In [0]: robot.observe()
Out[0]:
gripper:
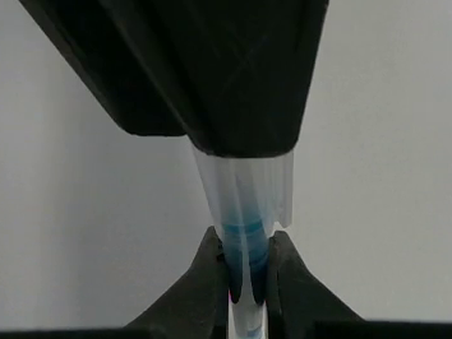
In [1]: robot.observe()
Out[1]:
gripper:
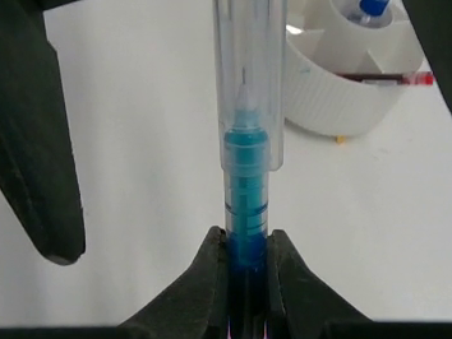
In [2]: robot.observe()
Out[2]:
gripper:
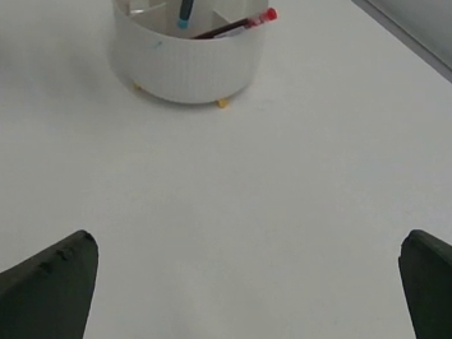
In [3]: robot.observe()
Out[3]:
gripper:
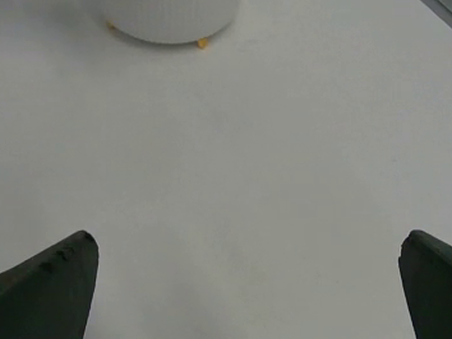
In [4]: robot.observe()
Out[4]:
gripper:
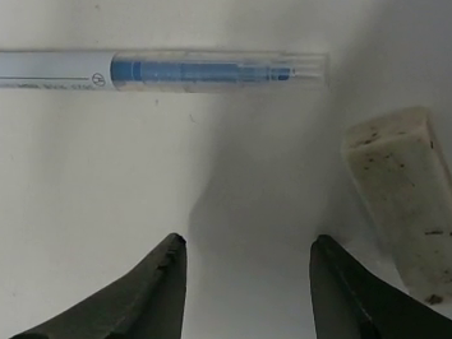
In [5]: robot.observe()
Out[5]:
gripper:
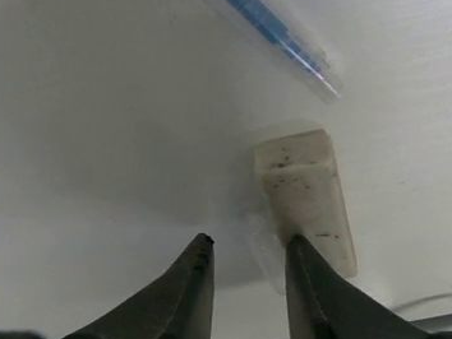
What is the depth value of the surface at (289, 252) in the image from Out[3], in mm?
376
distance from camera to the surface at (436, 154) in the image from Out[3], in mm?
437
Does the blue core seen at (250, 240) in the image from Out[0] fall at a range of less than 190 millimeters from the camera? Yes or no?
yes
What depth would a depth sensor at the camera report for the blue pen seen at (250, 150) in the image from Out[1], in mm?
104
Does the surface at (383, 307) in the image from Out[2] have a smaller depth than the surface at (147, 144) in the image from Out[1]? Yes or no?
yes
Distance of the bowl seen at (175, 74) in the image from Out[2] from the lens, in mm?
460
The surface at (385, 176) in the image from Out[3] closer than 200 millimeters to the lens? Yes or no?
no
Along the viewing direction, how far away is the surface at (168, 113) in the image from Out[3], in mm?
435
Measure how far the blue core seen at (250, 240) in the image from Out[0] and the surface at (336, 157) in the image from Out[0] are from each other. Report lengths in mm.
181
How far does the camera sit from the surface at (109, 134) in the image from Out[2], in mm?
479
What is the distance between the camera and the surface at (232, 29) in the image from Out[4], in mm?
116
